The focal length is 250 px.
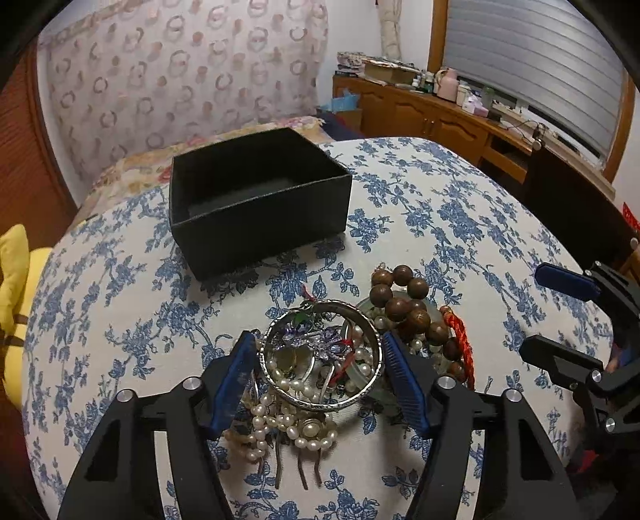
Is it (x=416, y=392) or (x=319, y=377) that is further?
(x=319, y=377)

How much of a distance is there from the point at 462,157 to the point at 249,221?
1.401 meters

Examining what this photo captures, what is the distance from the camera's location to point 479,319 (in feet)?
0.517

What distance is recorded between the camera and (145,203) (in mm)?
241

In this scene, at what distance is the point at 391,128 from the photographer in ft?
4.801

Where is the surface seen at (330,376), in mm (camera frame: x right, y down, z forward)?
(5, 52, 115)

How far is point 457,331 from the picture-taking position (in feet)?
0.372

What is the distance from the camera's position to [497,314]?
16.0 centimetres

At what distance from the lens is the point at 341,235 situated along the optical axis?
209 mm

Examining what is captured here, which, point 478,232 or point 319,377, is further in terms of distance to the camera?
point 478,232

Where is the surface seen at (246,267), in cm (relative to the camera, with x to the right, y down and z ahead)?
(-5.6, -0.4, 18.2)

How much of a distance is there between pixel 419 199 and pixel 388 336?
199mm

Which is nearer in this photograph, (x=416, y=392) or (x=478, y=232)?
(x=416, y=392)

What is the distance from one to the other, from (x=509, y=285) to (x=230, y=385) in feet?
0.760

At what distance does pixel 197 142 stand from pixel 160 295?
4.214 ft

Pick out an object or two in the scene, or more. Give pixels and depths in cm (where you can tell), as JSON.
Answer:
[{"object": "black box", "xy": [256, 200], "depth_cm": 14.4}, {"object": "silver bangle", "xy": [322, 356]}]

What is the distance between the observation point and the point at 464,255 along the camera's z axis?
20.0cm

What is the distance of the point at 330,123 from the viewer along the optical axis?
3.967 ft
